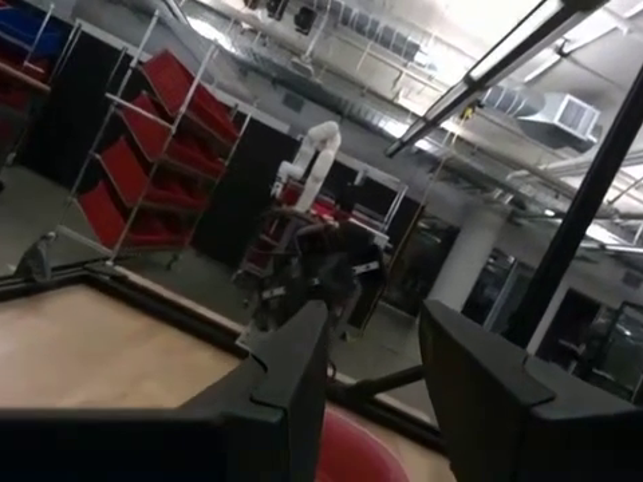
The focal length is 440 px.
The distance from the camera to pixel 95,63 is 141.6 inches.
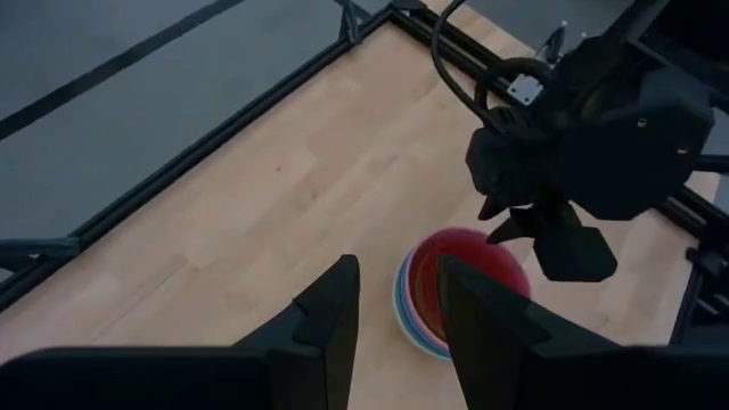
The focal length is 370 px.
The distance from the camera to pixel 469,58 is 29.0 inches.
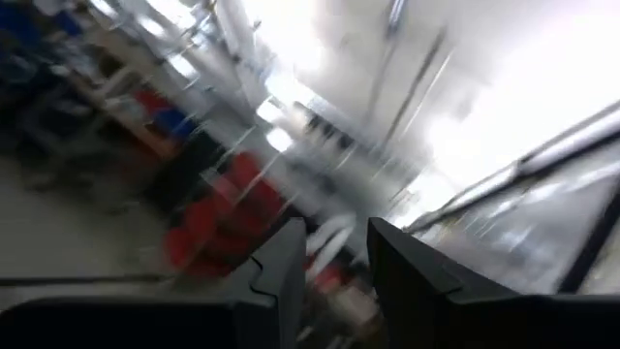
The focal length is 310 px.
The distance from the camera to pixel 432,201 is 136.5 inches.
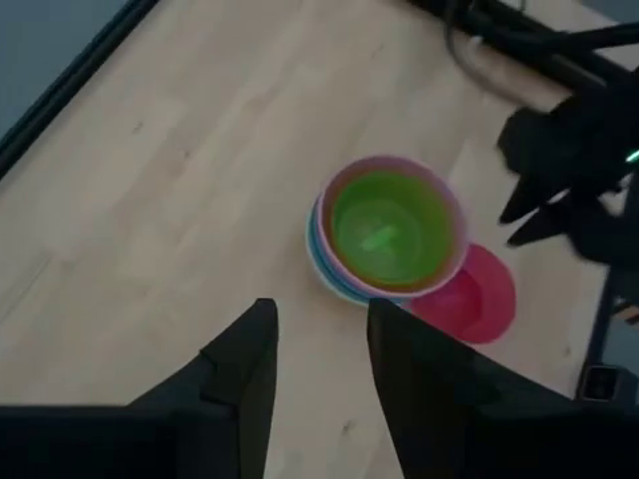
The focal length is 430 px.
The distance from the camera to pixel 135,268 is 18.4 inches.
